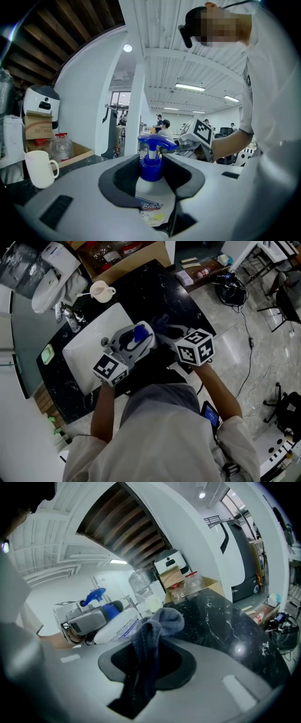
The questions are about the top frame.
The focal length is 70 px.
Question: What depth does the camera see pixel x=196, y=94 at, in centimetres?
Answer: About 319.3 cm from the camera.

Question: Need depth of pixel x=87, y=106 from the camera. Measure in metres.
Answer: I'd estimate 0.618 m.

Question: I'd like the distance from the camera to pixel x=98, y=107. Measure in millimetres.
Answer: Its depth is about 612 mm.

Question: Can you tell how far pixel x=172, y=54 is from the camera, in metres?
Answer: 1.277 m or so.

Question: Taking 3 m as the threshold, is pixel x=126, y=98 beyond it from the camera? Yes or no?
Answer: Yes

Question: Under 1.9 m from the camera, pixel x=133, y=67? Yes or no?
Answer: No

